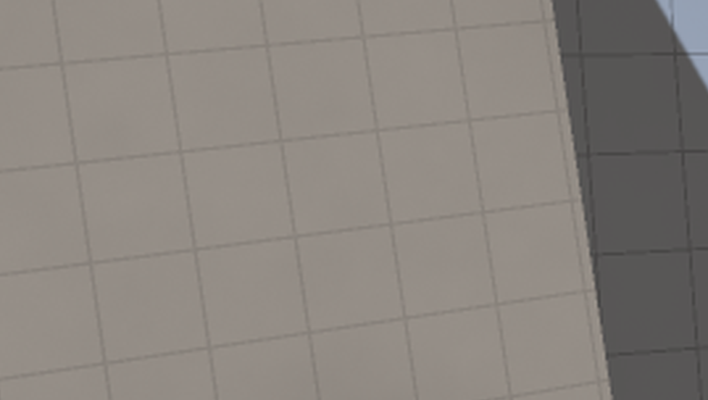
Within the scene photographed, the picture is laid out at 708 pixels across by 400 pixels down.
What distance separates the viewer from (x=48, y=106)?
32.5 cm

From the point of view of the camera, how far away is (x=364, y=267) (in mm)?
328

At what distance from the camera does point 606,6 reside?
0.345 metres

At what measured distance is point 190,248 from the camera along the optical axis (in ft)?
1.062

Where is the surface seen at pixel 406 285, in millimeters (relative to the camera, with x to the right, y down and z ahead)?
(15, 25, 328)

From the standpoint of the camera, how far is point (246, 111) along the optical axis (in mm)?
330

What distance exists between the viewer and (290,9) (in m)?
0.335

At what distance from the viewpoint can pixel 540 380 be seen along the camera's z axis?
1.077 ft

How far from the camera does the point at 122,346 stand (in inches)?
12.56

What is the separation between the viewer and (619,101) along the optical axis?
1.122 ft
